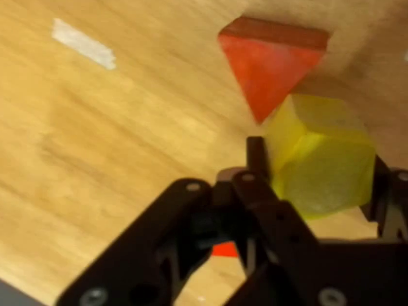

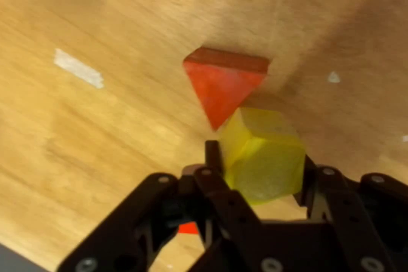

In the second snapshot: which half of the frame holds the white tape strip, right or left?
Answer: left
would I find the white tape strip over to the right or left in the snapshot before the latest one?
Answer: left
